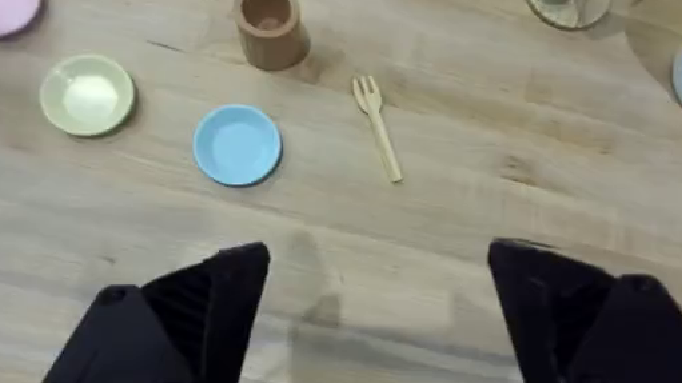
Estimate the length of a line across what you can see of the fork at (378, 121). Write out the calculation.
Actual size ≈ 11.2 cm
Opposite edges: (359, 76), (402, 177)
Size in pixels = √((402 − 359)² + (177 − 76)²) = 110 px
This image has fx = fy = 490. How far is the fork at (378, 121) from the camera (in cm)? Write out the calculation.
Depth = focal length × actual size ÷ size in pixels = 490 × 11.2 ÷ 110 = 49.9 cm
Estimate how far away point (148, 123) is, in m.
0.455
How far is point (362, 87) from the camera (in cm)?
48.6
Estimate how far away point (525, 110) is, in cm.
51.1
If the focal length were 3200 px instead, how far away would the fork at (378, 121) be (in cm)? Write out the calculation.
Depth = focal length × actual size ÷ size in pixels = 3200 × 11.2 ÷ 110 = 325.8 cm
